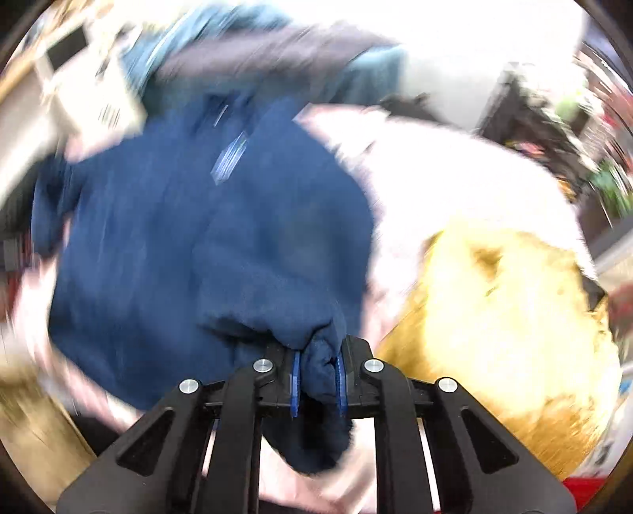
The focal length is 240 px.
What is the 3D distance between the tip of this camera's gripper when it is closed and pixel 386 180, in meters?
0.294

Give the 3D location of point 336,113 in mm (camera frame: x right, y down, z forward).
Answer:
(44, -292, 435)

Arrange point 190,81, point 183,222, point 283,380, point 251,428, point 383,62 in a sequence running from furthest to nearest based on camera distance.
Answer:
point 190,81 → point 383,62 → point 183,222 → point 283,380 → point 251,428

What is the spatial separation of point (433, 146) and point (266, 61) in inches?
24.90

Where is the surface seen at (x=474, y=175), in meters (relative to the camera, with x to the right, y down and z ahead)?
(0.294, -0.150, 0.361)

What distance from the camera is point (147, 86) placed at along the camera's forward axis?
0.953m

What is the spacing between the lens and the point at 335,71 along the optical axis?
0.572m

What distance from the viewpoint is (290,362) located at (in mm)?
83

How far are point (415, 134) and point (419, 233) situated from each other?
0.243 m

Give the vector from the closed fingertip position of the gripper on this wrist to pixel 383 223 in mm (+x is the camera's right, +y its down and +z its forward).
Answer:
(88, -80, 181)

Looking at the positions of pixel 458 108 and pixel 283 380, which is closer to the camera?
pixel 283 380

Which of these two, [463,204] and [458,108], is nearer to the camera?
[463,204]

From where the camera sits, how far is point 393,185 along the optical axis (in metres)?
0.351

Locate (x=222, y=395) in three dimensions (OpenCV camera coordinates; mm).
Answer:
(-30, 45, 66)

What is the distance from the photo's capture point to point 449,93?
36.28 inches

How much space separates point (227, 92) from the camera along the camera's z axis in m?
0.391

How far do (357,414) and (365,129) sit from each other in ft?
1.528

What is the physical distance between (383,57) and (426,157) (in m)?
0.514

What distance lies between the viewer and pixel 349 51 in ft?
1.788

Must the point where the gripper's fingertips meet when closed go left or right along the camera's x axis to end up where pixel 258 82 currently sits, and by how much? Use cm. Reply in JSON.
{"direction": "left", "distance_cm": 20.5}

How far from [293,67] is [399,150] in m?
0.504

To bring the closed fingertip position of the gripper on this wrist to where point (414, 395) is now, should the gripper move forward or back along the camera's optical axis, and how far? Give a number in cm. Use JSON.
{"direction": "back", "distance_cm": 6.3}

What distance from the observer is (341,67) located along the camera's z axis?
0.559 meters

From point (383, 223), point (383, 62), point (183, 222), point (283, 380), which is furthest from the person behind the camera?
point (383, 62)

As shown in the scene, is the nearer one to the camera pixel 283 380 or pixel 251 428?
pixel 251 428

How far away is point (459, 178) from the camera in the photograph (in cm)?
36.2

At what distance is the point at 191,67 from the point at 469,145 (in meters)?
1.180
